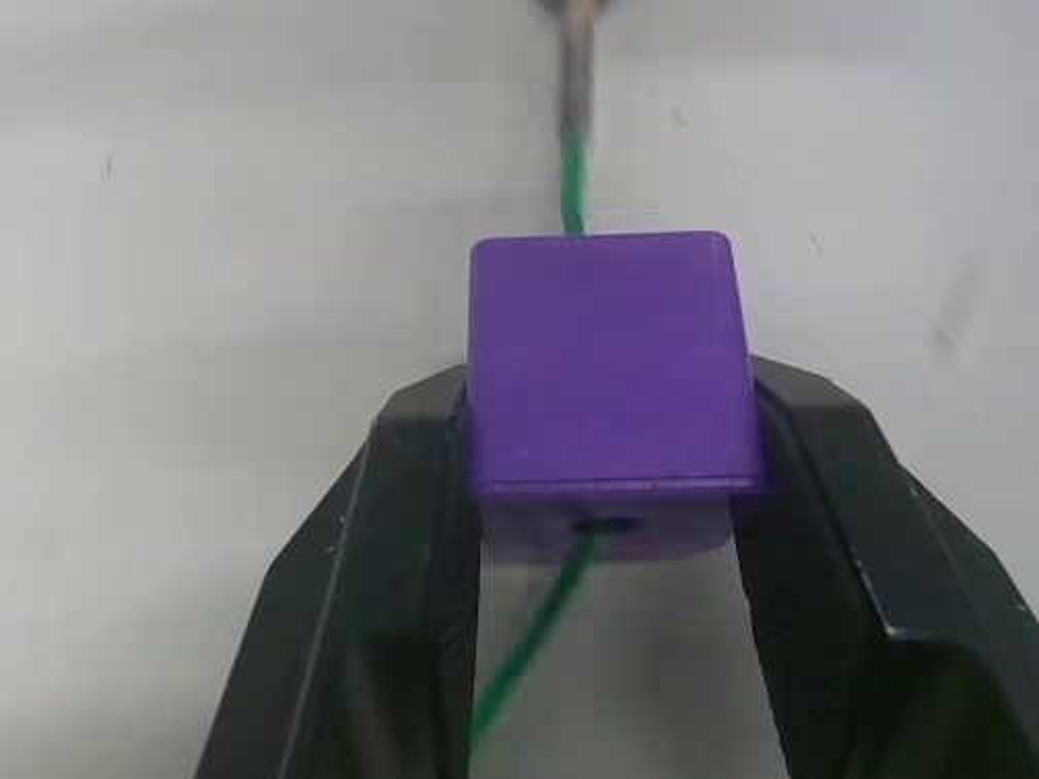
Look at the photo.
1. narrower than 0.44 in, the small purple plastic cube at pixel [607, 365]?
No
